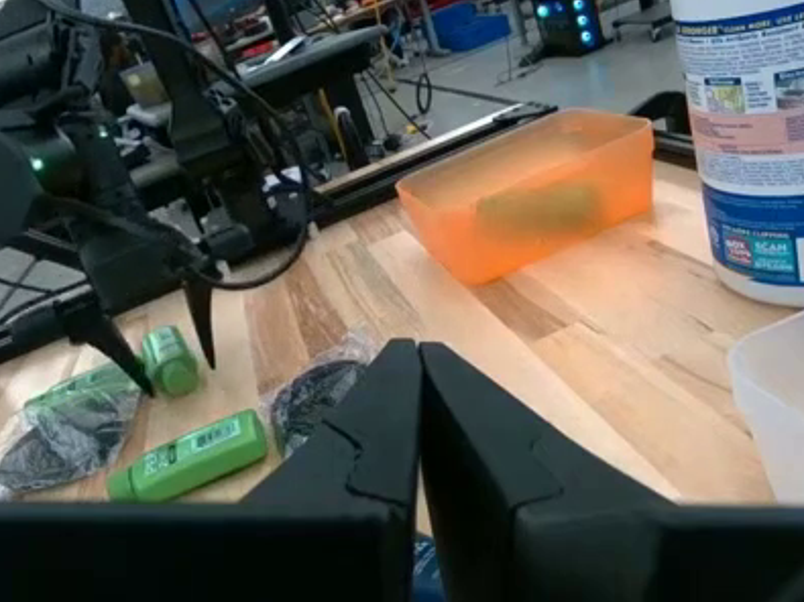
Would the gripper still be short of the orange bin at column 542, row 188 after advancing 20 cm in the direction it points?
yes
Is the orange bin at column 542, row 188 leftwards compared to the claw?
no
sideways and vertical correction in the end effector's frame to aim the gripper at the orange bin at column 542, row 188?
12.2 cm to the right / 6.5 cm down
